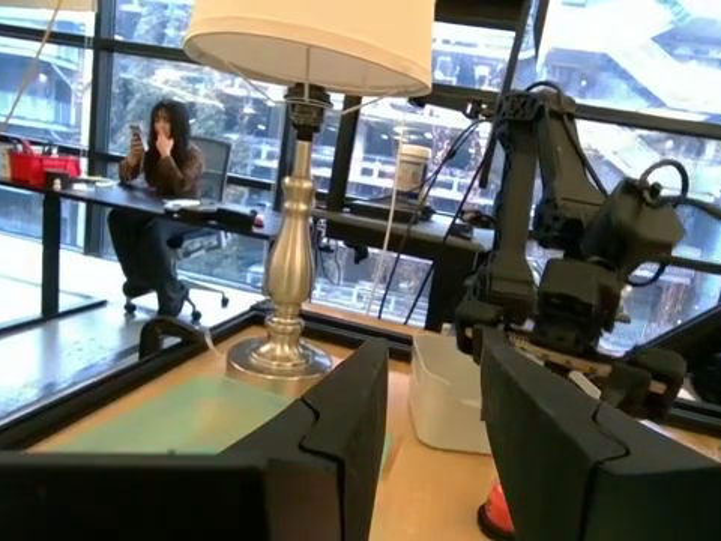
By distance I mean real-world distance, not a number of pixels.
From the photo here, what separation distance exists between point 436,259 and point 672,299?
273.4 centimetres

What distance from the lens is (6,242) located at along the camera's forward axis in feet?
12.168

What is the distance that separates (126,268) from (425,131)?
196.7 centimetres

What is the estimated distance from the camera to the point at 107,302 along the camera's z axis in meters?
3.152

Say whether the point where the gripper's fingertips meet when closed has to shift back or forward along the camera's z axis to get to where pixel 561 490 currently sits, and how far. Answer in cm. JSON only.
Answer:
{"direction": "back", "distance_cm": 4.5}

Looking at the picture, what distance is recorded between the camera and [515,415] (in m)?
0.081

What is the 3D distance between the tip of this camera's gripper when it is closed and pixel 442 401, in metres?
0.413

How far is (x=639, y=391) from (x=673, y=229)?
0.137 m

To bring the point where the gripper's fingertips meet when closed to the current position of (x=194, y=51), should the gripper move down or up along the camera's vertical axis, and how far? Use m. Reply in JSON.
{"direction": "up", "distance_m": 0.240}

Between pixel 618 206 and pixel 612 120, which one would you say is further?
pixel 612 120

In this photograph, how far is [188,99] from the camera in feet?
11.416

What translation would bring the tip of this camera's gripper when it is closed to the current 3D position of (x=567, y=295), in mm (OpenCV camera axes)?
(149, 0, 271)

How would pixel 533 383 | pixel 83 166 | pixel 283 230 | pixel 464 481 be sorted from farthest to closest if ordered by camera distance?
pixel 83 166 > pixel 283 230 > pixel 464 481 > pixel 533 383

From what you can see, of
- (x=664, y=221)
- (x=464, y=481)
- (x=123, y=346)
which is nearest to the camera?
(x=664, y=221)

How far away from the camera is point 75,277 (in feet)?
11.159

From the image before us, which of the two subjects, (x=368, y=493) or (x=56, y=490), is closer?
(x=56, y=490)

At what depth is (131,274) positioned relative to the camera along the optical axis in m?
2.980

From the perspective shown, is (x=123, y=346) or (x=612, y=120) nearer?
(x=123, y=346)

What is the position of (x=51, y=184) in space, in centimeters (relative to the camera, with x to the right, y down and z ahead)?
(-140.7, -39.4, 228.8)

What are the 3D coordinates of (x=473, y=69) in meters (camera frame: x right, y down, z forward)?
(0.729, -1.285, 3.086)

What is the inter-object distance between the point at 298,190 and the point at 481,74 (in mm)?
2918

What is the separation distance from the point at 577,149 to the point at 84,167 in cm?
390.9

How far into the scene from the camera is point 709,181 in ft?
9.723

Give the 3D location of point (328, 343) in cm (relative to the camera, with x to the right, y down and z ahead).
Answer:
(-4.9, 11.4, 76.0)

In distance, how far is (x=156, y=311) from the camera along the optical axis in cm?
313.9

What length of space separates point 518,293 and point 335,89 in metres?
0.330

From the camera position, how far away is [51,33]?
3.533 metres
